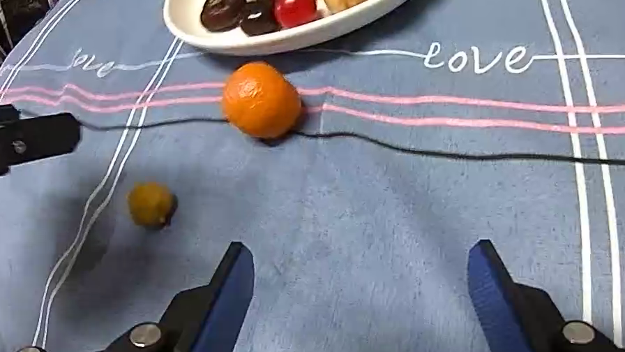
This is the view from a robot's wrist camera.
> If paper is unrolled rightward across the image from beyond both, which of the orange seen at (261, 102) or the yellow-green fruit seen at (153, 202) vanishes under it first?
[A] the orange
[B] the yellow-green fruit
B
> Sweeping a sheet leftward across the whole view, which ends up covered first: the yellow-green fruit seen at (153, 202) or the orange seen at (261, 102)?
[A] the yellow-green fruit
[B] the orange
B
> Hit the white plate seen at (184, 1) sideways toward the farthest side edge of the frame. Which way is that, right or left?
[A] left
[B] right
B
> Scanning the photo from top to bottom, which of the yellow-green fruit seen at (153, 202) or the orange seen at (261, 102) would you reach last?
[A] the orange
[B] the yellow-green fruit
B
